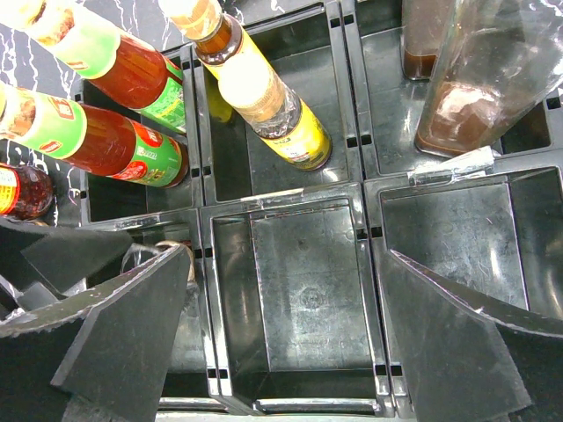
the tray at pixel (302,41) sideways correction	right: 18 mm
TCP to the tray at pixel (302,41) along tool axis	243 mm
